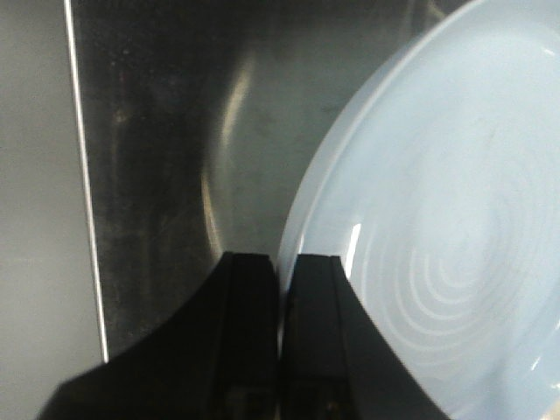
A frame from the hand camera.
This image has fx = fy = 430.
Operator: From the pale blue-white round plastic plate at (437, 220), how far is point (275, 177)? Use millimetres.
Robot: It's about 84 millimetres.
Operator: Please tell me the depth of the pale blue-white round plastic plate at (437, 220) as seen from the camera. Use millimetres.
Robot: It's about 151 millimetres away.
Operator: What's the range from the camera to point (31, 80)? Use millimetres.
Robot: Close to 842 millimetres.
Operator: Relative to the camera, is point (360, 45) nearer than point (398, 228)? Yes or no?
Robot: no
